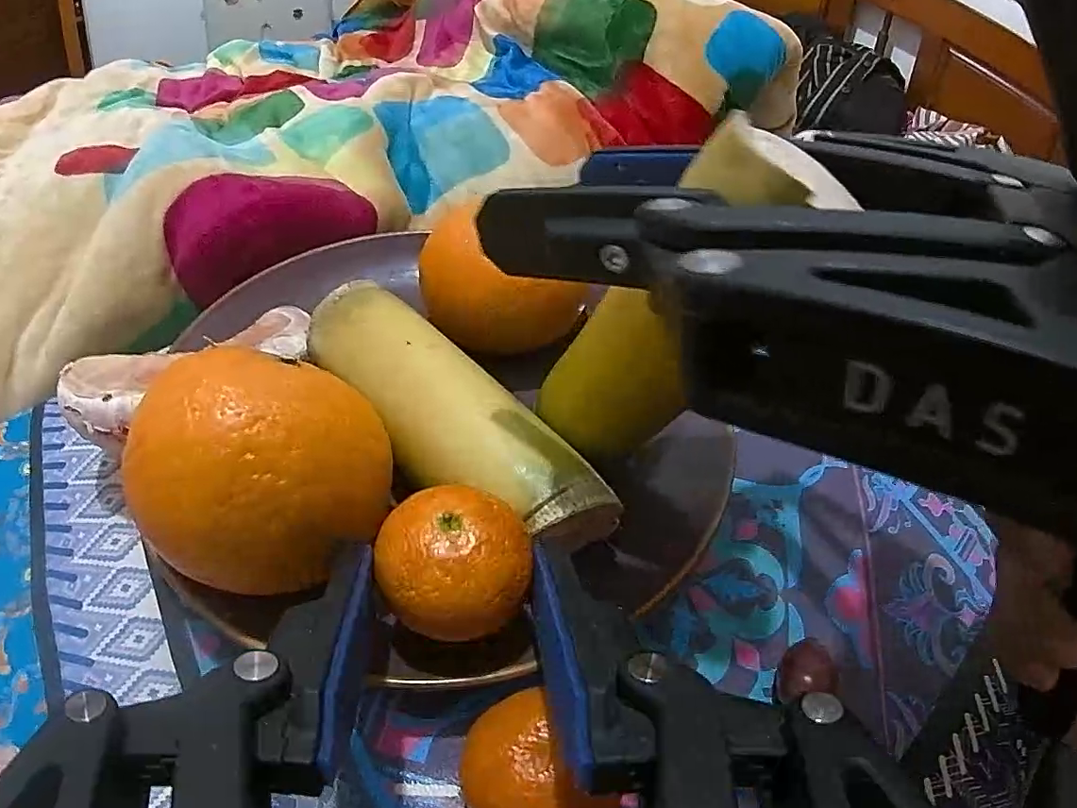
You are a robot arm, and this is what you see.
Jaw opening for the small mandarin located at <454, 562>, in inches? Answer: 1.2
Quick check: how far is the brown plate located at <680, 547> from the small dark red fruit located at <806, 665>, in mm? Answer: 51
